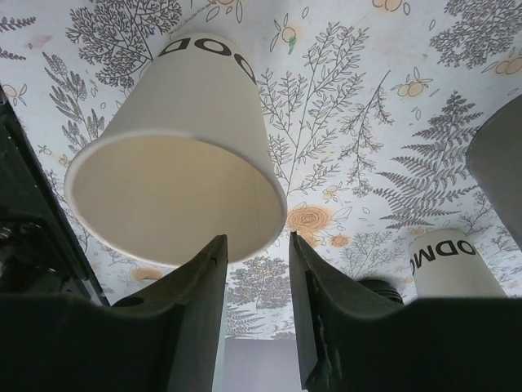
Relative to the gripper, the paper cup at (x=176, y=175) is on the left.
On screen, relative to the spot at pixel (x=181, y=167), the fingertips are lower.
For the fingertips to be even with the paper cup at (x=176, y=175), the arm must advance 4.6 cm.
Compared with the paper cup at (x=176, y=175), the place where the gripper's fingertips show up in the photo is lower.
